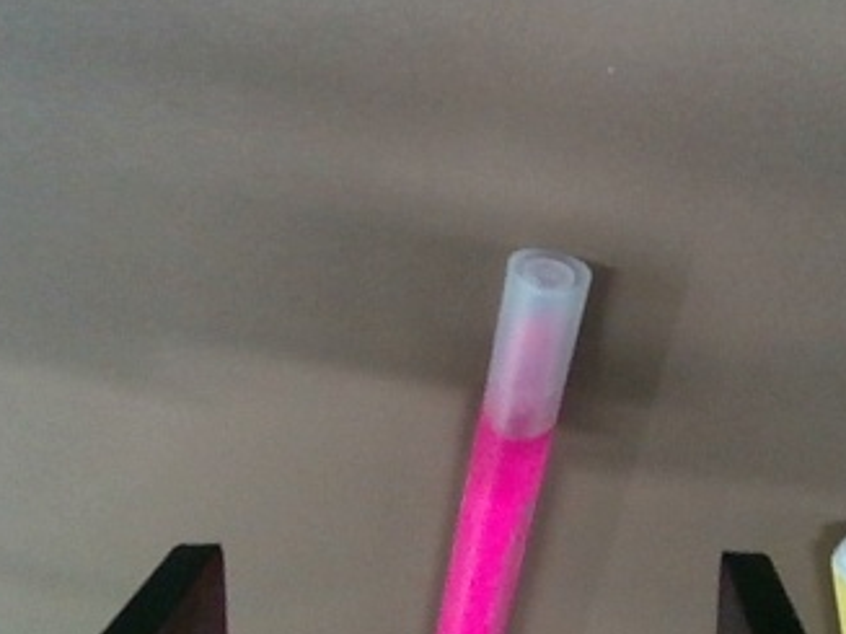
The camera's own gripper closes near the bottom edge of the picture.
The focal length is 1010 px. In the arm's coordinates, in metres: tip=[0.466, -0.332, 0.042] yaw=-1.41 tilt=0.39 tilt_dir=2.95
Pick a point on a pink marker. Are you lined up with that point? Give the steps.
Pink marker: at (503, 521)
Spot straight below the gripper: (509, 463)
Gap right in the picture: about -0.002 m
Gap up in the picture: about -0.017 m
Picture right, in the arm's axes = (cos(yaw), sin(yaw)) = (cos(-1.41), sin(-1.41)) = (0.160, -0.987)
Picture up, in the arm's axes = (-sin(yaw), cos(yaw)) = (0.987, 0.160)
Move = gap right * picture right + gap up * picture up = -0.002 * (0.160, -0.987) + (-0.017) * (0.987, 0.160) = (-0.017, -0.001) m
Goal = tip + move = (0.466, -0.332) + (-0.017, -0.001) = (0.449, -0.333) m
Distance to move = sqrt((-0.017)^2 + (-0.001)^2) = 0.017 m
Lined up (within 0.02 m)? 0.017 < 0.02, so yes
